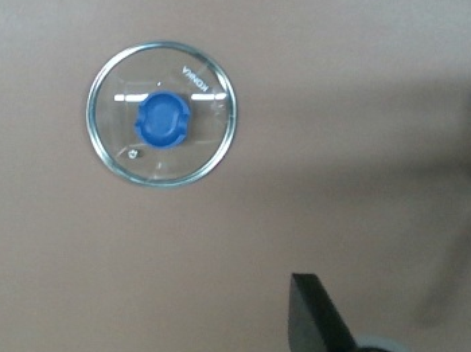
Distance from the claw tips to the blue knob @ 163,113 is estimated at 0.39 m.
